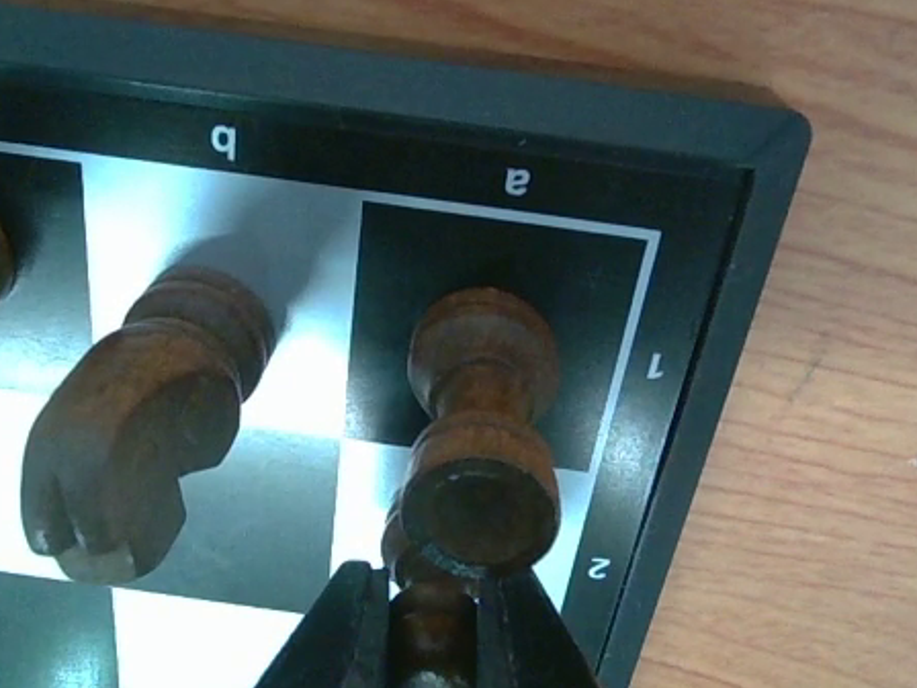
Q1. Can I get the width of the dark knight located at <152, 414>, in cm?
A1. 1.6 cm.

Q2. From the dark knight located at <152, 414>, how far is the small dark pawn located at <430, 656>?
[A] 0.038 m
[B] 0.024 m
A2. A

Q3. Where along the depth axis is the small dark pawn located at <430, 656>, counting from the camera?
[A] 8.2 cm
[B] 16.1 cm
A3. A

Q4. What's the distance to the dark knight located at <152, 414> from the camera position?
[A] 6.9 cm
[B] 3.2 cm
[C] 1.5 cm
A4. A

